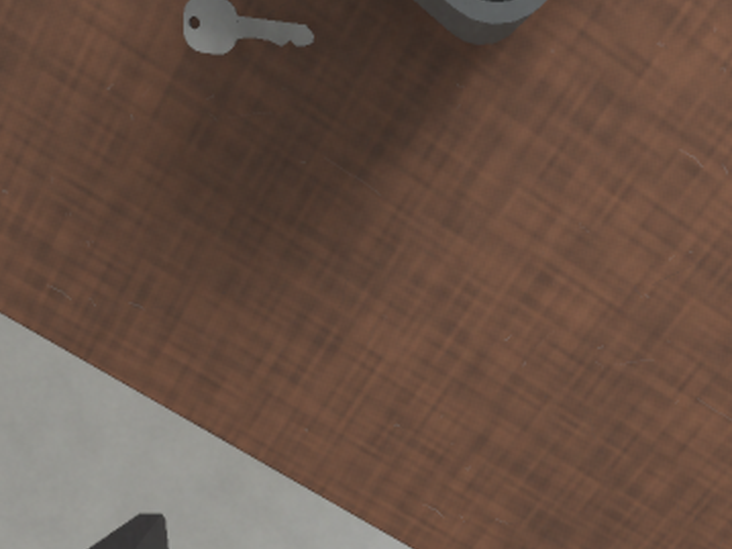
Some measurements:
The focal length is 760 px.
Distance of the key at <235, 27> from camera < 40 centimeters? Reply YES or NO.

YES

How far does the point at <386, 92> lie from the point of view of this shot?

27.2 centimeters

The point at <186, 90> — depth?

27.9 centimeters

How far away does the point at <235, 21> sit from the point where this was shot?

26.9 centimeters

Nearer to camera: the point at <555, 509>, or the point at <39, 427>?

The point at <555, 509>

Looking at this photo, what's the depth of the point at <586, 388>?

28.9 centimeters

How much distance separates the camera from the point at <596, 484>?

29.7 centimeters

